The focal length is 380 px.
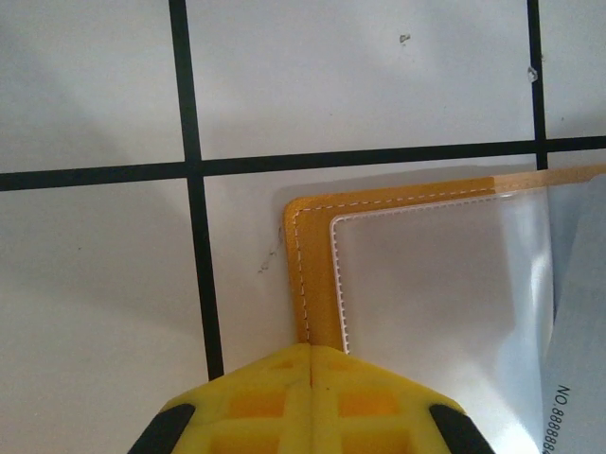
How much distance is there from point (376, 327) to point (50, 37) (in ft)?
0.344

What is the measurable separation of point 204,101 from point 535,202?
0.097 metres

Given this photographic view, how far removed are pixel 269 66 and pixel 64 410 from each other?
0.096 m

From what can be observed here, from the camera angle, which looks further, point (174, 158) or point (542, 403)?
point (542, 403)

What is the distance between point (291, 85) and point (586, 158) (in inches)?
3.65

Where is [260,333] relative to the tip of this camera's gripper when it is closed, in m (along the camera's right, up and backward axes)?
(-0.012, 0.008, -0.001)

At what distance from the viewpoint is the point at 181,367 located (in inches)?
3.60

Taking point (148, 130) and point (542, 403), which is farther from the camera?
point (542, 403)

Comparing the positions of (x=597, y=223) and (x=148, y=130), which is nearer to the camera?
(x=148, y=130)

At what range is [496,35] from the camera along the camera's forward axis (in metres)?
0.106

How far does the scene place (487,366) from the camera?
0.354 ft

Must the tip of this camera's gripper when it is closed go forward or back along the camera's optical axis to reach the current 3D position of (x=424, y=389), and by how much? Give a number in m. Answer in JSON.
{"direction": "back", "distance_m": 0.023}

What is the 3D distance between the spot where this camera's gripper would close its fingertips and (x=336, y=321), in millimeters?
13

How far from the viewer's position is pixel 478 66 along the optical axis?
105 mm

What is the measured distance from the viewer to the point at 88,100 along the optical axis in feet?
0.280

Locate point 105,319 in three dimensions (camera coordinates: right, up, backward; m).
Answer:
(-0.046, -0.021, -0.088)

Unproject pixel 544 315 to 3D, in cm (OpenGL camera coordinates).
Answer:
(7.3, -2.6, -11.1)

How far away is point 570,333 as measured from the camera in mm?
112

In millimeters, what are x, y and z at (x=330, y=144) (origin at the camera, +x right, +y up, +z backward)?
(8, 22, -97)

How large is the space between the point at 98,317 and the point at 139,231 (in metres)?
0.022

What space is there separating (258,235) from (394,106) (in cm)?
5.0

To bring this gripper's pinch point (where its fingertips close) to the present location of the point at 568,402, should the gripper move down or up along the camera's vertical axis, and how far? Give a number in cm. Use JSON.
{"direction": "down", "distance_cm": 1.8}

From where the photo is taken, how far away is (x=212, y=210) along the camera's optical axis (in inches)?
3.61

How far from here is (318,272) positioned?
0.317 feet

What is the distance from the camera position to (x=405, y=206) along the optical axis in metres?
0.101
